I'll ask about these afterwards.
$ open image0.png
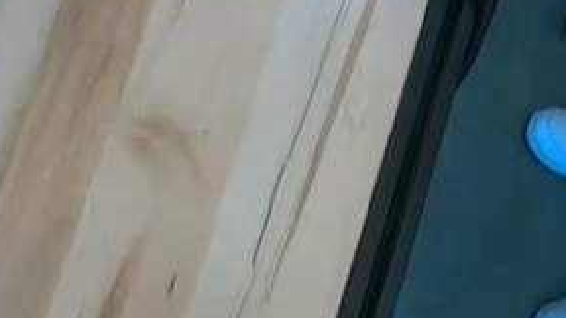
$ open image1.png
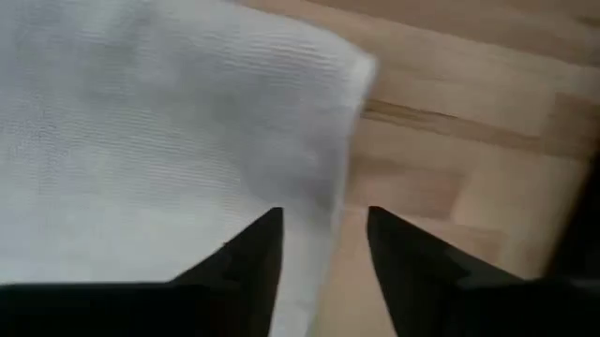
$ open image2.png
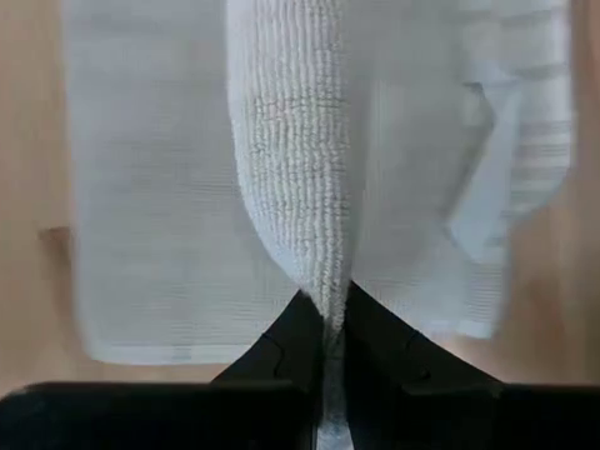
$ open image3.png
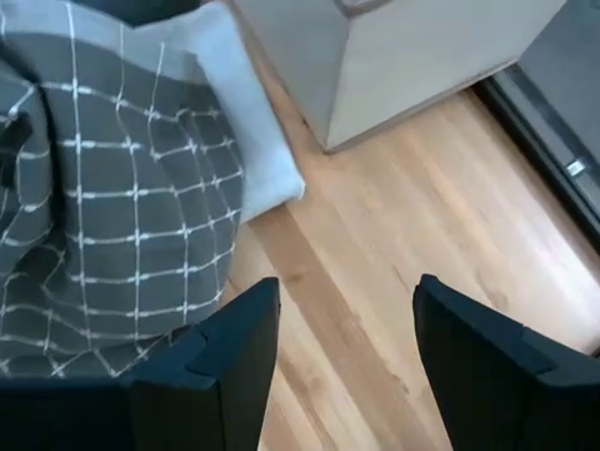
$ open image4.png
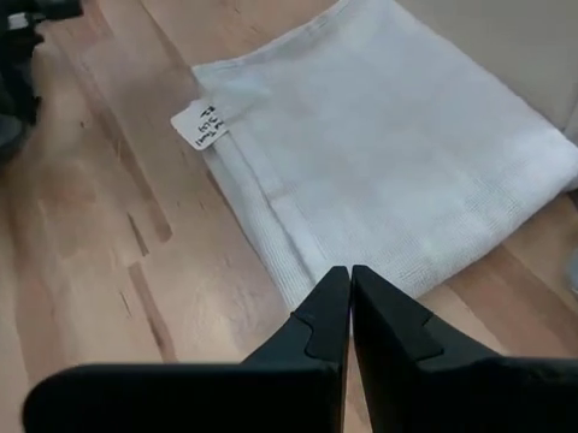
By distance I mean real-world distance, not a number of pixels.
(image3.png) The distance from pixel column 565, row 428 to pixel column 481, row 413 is 21 millimeters.
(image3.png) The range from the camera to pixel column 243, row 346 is 67 millimeters.
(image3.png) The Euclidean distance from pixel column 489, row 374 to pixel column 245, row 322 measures 44 millimeters.
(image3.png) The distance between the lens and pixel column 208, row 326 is 74 millimeters.
